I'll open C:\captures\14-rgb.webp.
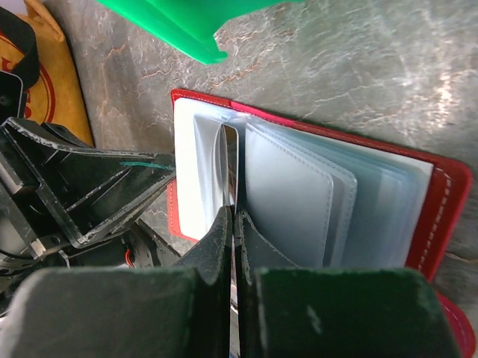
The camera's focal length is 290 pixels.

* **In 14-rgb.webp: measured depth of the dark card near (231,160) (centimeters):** 13.9
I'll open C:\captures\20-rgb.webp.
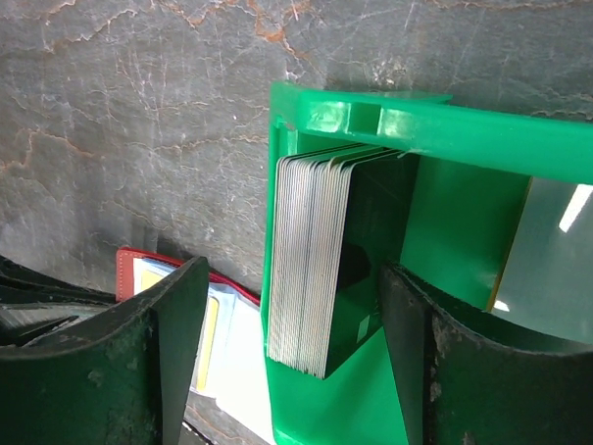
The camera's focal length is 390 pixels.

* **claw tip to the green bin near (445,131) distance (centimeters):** 8.6
